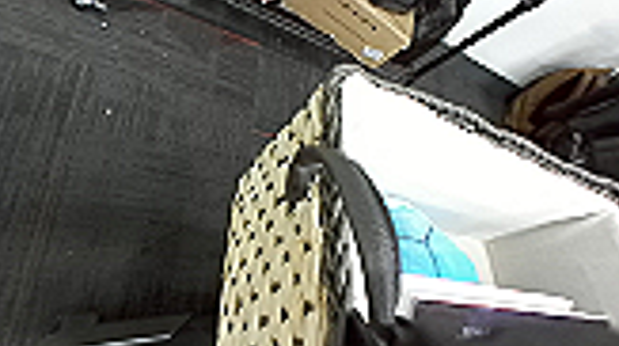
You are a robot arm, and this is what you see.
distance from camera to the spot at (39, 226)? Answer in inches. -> 25.6 in
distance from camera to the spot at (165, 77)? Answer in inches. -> 34.6 in
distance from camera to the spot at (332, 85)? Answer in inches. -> 9.3 in
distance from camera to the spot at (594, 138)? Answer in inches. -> 53.1 in
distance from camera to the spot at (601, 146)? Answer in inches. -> 50.9 in
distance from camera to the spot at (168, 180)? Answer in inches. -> 31.9 in
